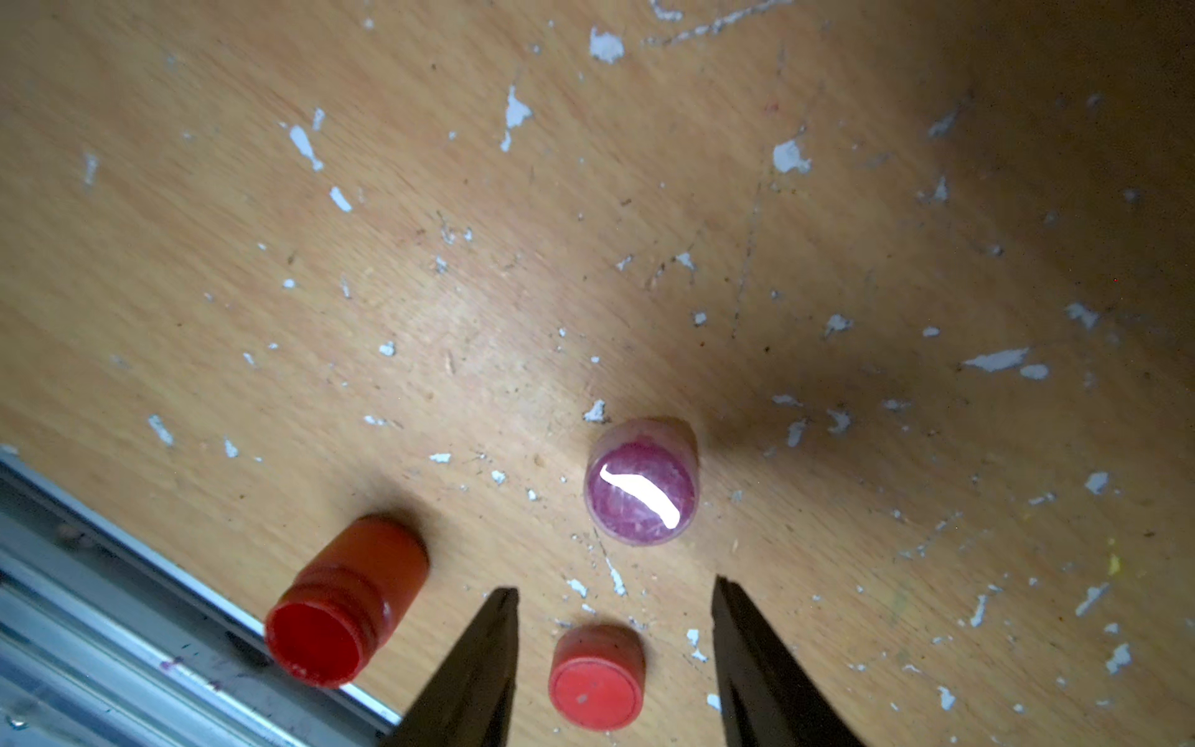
**Question:** I'd like to know which is nearer the camera: the open red jar near (349, 615) or the red lid near (598, 679).
**Answer:** Pretty sure it's the open red jar.

**Question:** the open red jar near (349, 615), width
**Answer:** I'd estimate 3.1 cm.

**Question:** How far into the scene is the pinkish-purple lid near (642, 481), counting from the camera?
**Answer:** Its depth is about 11.3 cm.

